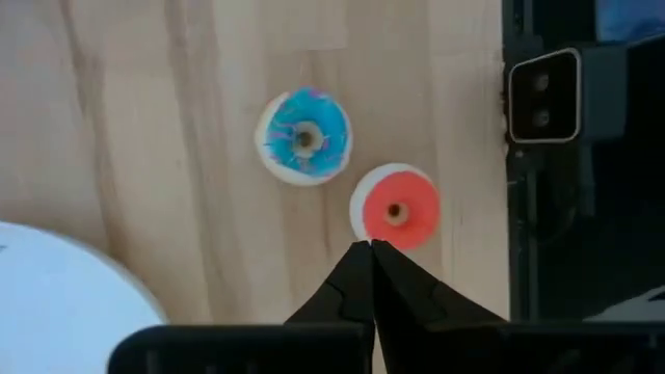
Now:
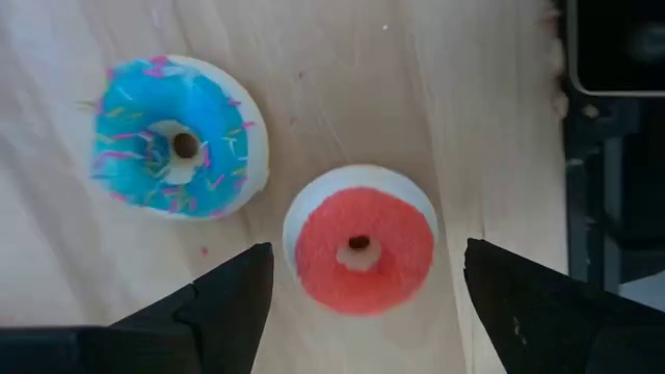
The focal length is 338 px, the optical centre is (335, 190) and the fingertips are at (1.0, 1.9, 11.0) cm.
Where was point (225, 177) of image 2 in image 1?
[335, 156]
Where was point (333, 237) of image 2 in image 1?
[385, 201]
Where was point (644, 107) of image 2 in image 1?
[546, 153]
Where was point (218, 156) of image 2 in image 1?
[333, 144]
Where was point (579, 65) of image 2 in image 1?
[513, 128]
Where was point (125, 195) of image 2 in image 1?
[277, 158]
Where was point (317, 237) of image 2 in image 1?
[376, 200]
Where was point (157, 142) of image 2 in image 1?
[294, 134]
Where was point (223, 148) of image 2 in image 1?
[337, 140]
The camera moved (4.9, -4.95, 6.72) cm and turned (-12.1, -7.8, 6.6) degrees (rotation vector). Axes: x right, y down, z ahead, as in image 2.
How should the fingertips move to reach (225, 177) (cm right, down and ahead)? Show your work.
In image 1: (335, 156)
Lens distortion: small
With the camera's turn undone = (335, 156) rotated by (12.1, 7.8, -6.6) degrees = (374, 78)
Shift in x = 374 - 225 = 149 px
Pixels from centre = 374 - 335 = 39 px
Depth = (focal length * move right - pixels from centre * move ahead) / shift = (338 * 4.9 - 39 * 6.72) / 149 = (1656.2 - 262.08) / 149 = 1394.12 / 149 = 9.4 cm
Right of the camera = (x - centre x) * depth / focal length = (225 - 335) * 9.4 / 338 = -3.1 cm
Down from the camera = (y - centre y) * depth / focal length = (177 - 190) * 9.4 / 338 = -0.4 cm
Offset = (right, down, depth) - fingertips = (-3.1, -0.4, 9.4) - (1.0, 1.9, 11.0) = (-4.1, -2.3, -1.6) cm
Between the fingers? no
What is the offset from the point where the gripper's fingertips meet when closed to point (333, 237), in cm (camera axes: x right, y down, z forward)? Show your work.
In image 1: (385, 201)
Lens distortion: small
With the camera's turn undone = (385, 201) rotated by (12.1, 7.8, -6.6) degrees = (431, 119)
Shift in y = 119 - 237 = -118 px
Pixels from centre = 119 - 190 = -71 px
Depth = (focal length * move down - pixels from centre * move ahead) / shift = (338 * (-4.95) - (-71) * 6.72) / (-118) = (-1673.1 - (-477.12)) / (-118) = -1195.98 / (-118) = 10.1 cm
Right of the camera = (x - centre x) * depth / focal length = (333 - 335) * 10.1 / 338 = -0.1 cm
Down from the camera = (y - centre y) * depth / focal length = (237 - 190) * 10.1 / 338 = 1.4 cm
Offset = (right, down, depth) - fingertips = (-0.1, 1.4, 10.1) - (1.0, 1.9, 11.0) = (-1.1, -0.5, -0.9) cm
Between the fingers? yes
